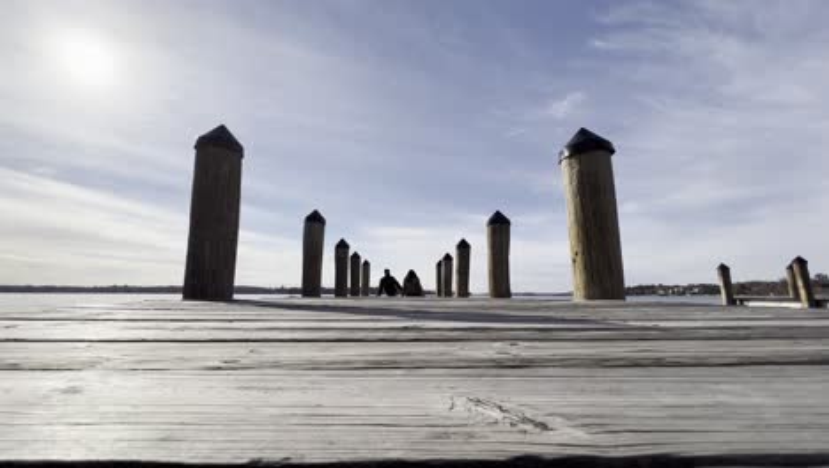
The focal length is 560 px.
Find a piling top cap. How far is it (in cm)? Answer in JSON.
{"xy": [585, 144], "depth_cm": 292.4}
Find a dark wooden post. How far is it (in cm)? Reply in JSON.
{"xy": [213, 217], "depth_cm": 295.3}
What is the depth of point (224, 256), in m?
2.990
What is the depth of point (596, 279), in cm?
283.9
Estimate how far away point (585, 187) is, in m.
2.883
